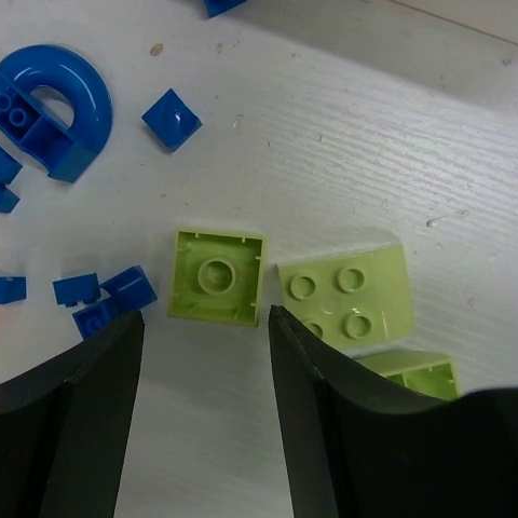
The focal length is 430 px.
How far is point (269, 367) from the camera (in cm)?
17.0
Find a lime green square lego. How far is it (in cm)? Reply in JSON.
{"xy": [219, 264], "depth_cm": 14.9}
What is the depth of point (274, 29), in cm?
16.0
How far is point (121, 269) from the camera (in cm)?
17.4
